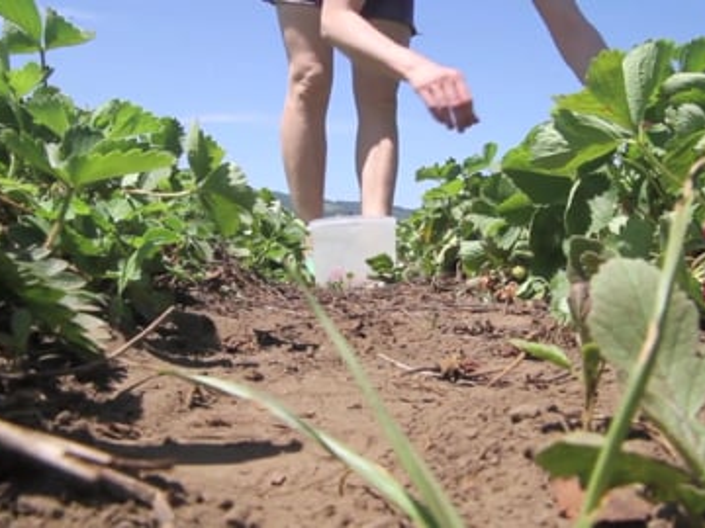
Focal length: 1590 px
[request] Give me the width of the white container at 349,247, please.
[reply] 0.180m.
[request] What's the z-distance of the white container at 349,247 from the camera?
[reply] 3.172m.
